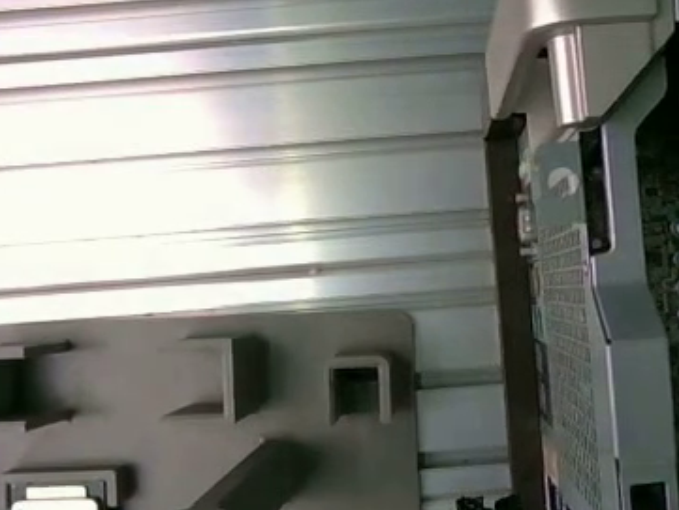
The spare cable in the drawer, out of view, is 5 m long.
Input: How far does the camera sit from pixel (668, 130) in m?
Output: 0.336m
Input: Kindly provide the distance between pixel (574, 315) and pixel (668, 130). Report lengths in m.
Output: 0.147m
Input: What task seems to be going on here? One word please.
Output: Assembly
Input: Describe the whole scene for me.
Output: A ridged, shiny metal surface fills much of the view, with a dark grey plate carrying raised holders at the lower left. On the right is a silver metal assembly with a perforated panel, and some circuit board shows at the far right edge.
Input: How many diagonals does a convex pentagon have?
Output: A convex pentagon has five diagonals.
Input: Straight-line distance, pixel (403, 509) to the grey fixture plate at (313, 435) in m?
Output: 0.057m
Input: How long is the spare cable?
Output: 5 m
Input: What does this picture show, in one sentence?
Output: A close view of a grey plate with raised holders on a grooved metal surface, next to silver hardware with a mesh panel.
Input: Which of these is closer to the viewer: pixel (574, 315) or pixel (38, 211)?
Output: Pixel (574, 315)
